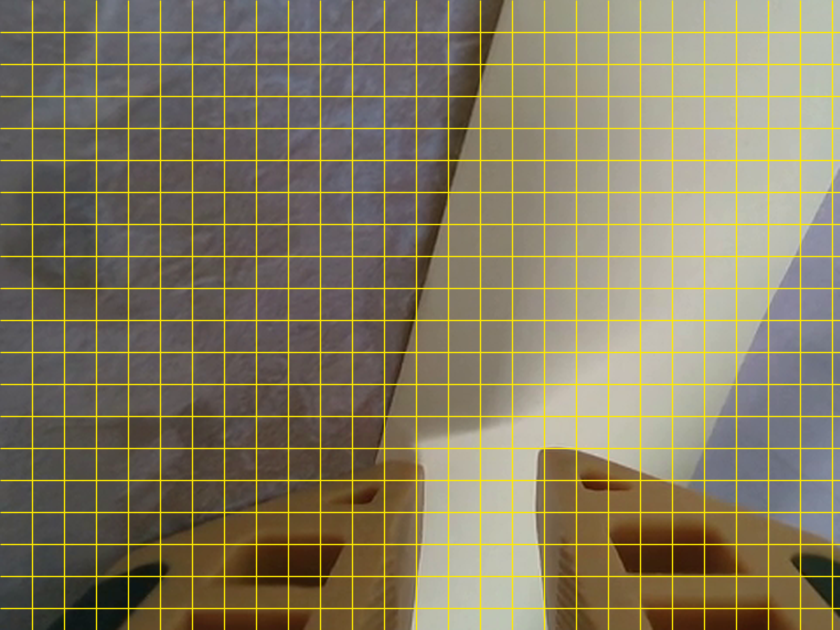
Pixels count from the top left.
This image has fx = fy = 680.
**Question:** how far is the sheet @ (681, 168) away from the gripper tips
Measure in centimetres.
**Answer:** 5.5 cm

